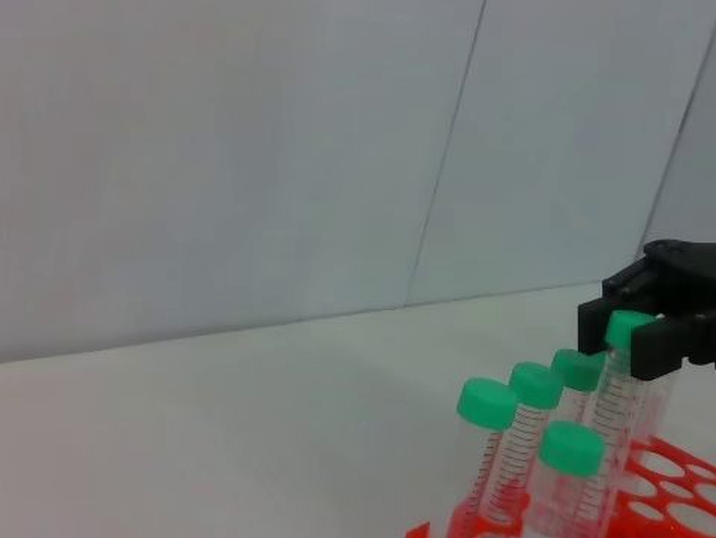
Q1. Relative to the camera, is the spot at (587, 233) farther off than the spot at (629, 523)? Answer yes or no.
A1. yes

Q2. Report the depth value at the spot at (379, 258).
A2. The spot at (379, 258) is at a depth of 71.0 cm.

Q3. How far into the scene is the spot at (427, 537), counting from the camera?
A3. From the lens, the spot at (427, 537) is about 34.3 cm away.

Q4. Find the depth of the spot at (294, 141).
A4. Measured from the camera, the spot at (294, 141) is 60.5 cm away.

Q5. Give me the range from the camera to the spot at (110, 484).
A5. Measured from the camera, the spot at (110, 484) is 42.6 cm away.

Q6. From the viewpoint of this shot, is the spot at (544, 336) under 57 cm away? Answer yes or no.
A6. no

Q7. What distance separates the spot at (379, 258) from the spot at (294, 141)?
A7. Measured in 3D, the distance from the spot at (379, 258) to the spot at (294, 141) is 14.2 cm.

